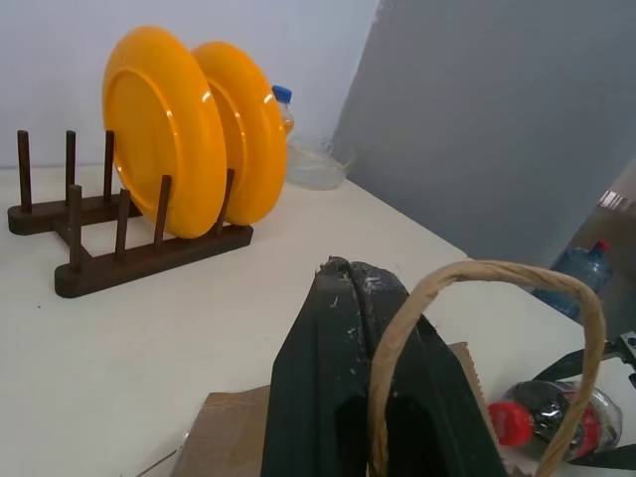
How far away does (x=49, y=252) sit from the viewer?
364mm

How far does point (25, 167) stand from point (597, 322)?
0.46 meters

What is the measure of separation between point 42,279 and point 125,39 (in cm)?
22.5

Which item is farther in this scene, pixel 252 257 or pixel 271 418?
pixel 252 257

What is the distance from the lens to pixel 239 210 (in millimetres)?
430

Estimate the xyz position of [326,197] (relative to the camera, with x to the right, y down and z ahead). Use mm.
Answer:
(13, -80, 704)

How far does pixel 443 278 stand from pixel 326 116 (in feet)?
2.72

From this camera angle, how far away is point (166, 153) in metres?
0.35

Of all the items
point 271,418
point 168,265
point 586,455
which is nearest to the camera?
point 271,418

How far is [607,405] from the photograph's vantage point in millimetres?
322

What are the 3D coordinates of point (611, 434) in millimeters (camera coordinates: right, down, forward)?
(234, 154, 311)

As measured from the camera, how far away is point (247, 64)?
36.1cm

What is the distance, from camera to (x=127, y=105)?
37.2 cm

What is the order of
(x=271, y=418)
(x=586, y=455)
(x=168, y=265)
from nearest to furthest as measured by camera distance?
(x=271, y=418) → (x=586, y=455) → (x=168, y=265)

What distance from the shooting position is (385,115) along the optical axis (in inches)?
32.13

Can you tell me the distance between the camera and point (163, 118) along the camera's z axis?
1.078 feet

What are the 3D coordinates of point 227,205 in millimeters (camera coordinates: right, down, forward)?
(-103, -41, 438)

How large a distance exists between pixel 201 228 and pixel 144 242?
0.08 meters

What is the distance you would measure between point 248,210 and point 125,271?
136mm

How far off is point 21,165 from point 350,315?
1.412 ft

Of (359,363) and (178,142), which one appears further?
(178,142)

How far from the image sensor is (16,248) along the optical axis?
0.36 m

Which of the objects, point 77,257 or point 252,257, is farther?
point 252,257
